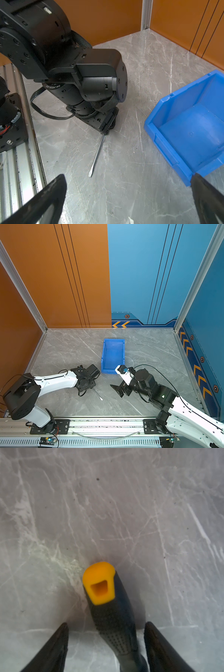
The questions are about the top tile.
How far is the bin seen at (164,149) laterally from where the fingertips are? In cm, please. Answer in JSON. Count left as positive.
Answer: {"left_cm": -8}
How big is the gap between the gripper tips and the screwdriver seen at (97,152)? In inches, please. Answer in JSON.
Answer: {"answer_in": 9}
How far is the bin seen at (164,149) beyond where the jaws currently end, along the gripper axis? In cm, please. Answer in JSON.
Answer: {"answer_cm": 15}
